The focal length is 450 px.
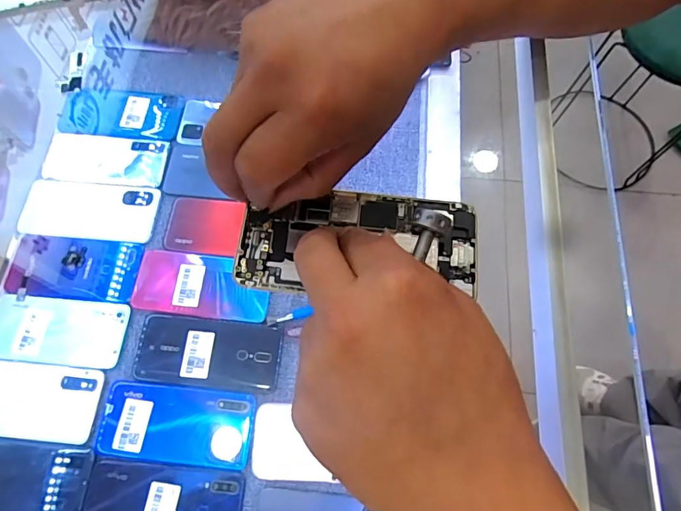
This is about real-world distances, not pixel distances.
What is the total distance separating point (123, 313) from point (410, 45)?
448 mm

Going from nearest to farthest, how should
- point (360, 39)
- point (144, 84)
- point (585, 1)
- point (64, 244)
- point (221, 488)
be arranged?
1. point (360, 39)
2. point (585, 1)
3. point (221, 488)
4. point (64, 244)
5. point (144, 84)

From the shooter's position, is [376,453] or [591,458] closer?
[376,453]

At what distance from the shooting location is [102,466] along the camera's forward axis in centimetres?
46.9

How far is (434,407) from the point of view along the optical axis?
0.538 feet

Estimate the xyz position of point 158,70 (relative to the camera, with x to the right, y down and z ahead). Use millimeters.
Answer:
(-264, -269, 648)

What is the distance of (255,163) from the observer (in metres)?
0.212

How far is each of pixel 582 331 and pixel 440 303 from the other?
3.832ft

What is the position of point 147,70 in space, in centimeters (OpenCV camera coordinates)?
(-28.0, -26.8, 64.7)

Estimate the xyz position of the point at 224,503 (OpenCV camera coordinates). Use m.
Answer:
(-0.116, 0.248, 0.459)

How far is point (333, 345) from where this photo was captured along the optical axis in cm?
17.0

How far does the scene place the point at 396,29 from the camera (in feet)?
0.693

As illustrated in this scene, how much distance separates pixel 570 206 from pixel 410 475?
1299 millimetres

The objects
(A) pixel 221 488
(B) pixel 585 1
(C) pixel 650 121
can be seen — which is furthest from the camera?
(C) pixel 650 121

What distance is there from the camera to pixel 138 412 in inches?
19.07

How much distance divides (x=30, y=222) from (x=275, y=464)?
0.420m

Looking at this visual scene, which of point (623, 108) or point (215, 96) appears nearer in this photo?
point (215, 96)

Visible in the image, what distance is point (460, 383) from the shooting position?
0.541ft

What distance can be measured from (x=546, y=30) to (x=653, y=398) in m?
0.902

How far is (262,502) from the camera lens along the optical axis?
459 mm

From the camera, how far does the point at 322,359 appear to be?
174mm

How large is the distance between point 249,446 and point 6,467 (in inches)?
9.89

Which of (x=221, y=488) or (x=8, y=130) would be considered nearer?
(x=221, y=488)
